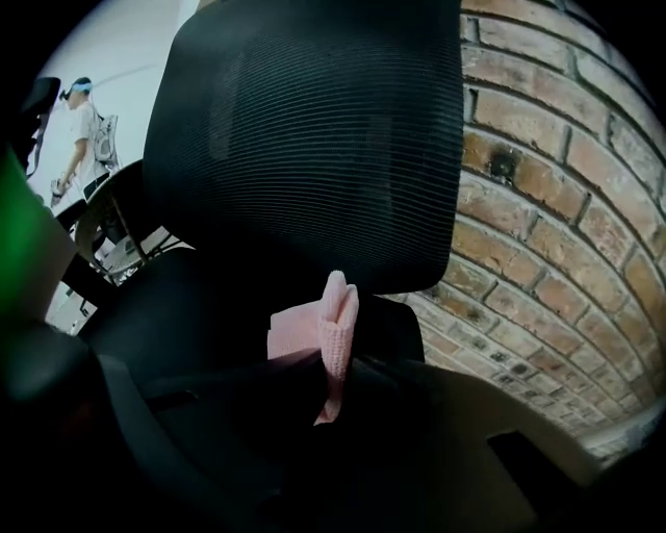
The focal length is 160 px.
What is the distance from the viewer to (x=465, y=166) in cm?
14.5

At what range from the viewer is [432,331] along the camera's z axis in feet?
0.98

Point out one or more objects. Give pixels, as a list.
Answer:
- cloth [334,319]

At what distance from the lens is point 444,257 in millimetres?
122

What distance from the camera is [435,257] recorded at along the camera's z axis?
12.1cm

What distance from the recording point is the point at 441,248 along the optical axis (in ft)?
0.38

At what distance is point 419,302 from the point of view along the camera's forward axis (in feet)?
0.97

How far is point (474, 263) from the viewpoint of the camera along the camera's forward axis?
193 millimetres

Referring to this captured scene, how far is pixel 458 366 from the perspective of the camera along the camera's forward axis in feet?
0.91
